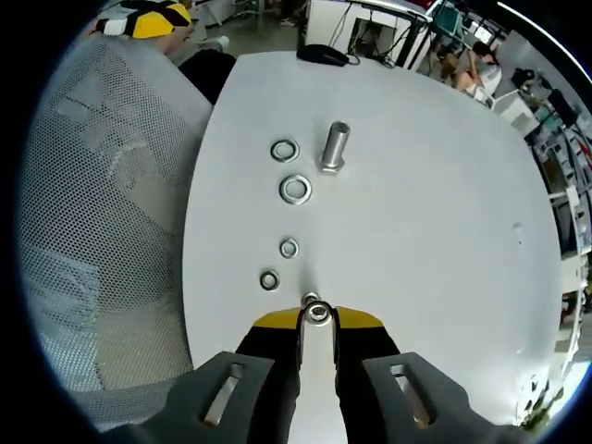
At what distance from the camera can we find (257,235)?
197mm

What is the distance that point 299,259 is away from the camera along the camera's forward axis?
19.3 cm

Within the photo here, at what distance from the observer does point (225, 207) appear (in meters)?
0.204

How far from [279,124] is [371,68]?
0.291 metres

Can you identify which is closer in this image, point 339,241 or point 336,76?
point 339,241

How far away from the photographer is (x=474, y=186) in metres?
0.253

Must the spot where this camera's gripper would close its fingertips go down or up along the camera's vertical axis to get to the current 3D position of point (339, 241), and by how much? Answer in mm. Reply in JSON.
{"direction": "up", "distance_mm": 34}

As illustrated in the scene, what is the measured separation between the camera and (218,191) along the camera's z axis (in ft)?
0.685

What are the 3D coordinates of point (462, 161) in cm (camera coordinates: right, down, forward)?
(27.7, -11.0, 26.6)

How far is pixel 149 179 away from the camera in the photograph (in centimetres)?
17.9

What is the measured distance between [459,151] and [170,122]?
48.6 centimetres

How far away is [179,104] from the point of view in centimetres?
20.4

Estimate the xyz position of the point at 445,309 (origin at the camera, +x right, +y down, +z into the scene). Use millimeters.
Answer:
(172, 112, 186)

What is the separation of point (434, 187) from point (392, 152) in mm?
79

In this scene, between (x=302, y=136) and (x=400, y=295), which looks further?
(x=302, y=136)

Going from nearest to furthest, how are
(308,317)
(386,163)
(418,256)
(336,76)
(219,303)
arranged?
(308,317), (219,303), (418,256), (386,163), (336,76)

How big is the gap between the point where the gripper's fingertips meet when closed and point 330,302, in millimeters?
61

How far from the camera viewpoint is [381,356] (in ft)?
0.192

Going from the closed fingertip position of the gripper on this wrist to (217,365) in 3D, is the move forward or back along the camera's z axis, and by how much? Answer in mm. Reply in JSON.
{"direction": "back", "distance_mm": 78}

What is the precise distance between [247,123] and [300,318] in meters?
0.257

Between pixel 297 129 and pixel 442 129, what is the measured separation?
0.927 ft

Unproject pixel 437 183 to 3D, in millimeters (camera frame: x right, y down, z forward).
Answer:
(186, -56, 241)

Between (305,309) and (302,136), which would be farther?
(302,136)

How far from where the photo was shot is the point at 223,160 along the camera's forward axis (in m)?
0.222

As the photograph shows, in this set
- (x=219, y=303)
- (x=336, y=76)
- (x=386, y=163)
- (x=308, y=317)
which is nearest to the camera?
(x=308, y=317)

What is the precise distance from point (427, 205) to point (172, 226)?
340 millimetres

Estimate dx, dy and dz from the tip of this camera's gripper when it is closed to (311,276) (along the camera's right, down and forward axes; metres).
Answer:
(-0.010, -0.001, 0.062)
